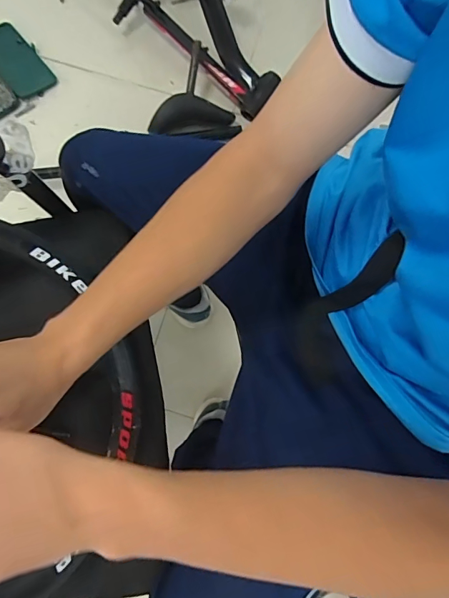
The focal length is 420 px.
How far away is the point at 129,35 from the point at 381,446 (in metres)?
1.240

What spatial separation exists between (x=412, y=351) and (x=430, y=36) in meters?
0.278

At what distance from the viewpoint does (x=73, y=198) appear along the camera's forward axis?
55.9cm

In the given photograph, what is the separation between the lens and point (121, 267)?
0.339 metres

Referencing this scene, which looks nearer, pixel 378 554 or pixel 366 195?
pixel 378 554

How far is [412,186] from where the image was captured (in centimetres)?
31.1

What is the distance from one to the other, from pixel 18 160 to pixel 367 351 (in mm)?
427

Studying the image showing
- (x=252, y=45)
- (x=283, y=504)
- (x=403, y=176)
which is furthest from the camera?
(x=252, y=45)

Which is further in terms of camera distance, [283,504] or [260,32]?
[260,32]

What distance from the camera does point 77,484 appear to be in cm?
22.2

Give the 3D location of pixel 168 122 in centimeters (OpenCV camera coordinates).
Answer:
(-15.2, -45.6, 108.9)

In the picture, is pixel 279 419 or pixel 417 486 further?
pixel 279 419

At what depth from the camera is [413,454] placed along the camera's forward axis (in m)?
0.456

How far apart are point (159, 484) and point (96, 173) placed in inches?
16.03

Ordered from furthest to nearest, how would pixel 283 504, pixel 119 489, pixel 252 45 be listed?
pixel 252 45 → pixel 283 504 → pixel 119 489

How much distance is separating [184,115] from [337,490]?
1025mm

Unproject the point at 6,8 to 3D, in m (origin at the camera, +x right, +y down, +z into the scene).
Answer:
(-0.614, -0.808, 1.130)

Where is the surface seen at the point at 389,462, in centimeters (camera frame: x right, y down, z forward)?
(16.7, 17.1, 44.8)

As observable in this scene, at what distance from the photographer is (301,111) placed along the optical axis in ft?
0.990

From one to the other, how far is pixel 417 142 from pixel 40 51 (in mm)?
1199

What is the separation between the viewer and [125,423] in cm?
48.6

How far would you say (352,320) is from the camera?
18.32 inches

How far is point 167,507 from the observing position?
0.758 feet
